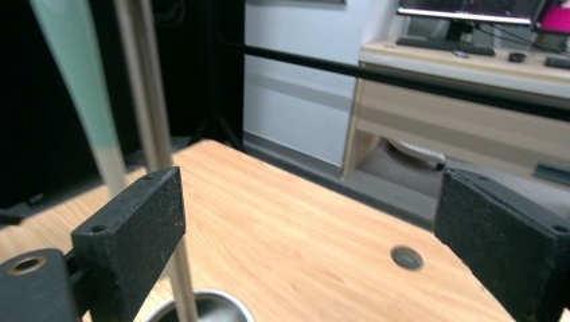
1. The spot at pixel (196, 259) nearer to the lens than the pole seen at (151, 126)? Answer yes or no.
No.
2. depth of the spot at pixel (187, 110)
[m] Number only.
1.816
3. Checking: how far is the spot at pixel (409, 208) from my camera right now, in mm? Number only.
1521
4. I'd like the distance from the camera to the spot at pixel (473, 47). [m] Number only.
1.379
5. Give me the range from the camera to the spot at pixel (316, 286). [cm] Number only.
40.8
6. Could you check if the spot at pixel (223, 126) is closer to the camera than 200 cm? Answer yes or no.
Yes.
